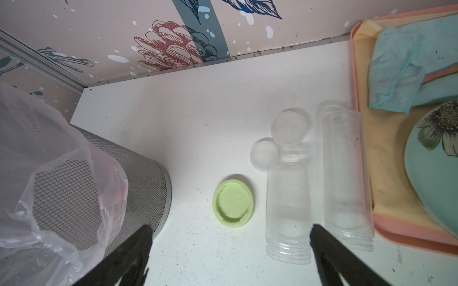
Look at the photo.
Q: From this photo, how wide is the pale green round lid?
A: Approximately 0.081m
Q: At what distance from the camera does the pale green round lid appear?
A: Approximately 0.304m
